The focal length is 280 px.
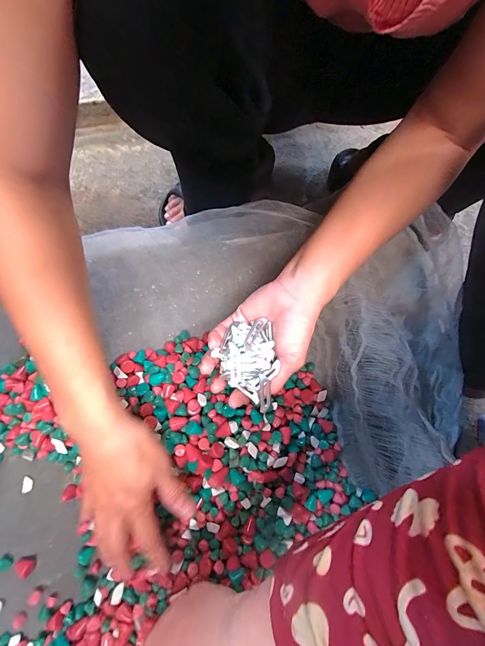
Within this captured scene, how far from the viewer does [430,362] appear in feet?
1.09

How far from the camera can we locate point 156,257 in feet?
1.15

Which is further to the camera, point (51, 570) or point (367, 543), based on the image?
point (51, 570)

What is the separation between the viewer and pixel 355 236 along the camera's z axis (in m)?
0.27

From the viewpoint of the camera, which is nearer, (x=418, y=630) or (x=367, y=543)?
(x=418, y=630)

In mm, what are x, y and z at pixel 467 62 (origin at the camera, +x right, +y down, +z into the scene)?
(171, -198, 216)

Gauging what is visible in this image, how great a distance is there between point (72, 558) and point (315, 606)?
278mm

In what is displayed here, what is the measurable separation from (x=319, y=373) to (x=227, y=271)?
172 mm

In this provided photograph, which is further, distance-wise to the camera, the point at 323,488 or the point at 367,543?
the point at 323,488

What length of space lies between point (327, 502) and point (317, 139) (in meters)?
0.63

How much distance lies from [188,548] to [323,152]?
67.0 centimetres

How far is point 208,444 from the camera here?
28.4cm

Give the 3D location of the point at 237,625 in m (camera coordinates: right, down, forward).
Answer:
(-0.003, 0.182, 0.171)

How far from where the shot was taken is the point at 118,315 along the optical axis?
32.9 centimetres

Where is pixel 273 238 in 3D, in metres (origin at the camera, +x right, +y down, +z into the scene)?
(0.040, -0.109, 0.366)

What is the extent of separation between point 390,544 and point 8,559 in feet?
1.20

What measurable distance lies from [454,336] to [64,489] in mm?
464

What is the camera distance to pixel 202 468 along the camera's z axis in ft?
0.88

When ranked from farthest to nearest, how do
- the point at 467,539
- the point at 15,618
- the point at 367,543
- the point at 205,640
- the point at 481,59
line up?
the point at 15,618
the point at 481,59
the point at 205,640
the point at 367,543
the point at 467,539

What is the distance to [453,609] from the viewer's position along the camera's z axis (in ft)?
0.39

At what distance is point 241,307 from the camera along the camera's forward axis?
0.948 ft

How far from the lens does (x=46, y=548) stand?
29.7 centimetres

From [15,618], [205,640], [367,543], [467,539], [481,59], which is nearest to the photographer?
[467,539]
